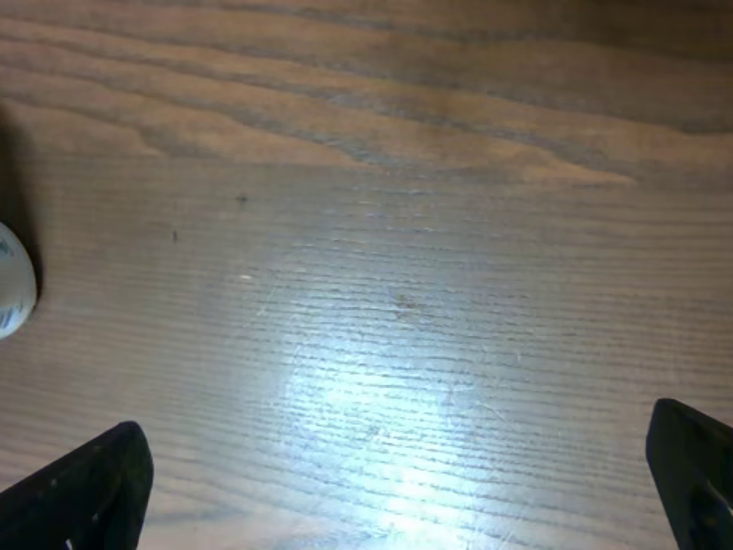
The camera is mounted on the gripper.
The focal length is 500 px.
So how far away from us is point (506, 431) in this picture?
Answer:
The depth is 8.8 inches.
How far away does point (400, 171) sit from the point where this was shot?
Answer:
Maybe 8.1 inches.
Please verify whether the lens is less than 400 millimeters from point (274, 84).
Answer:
Yep.
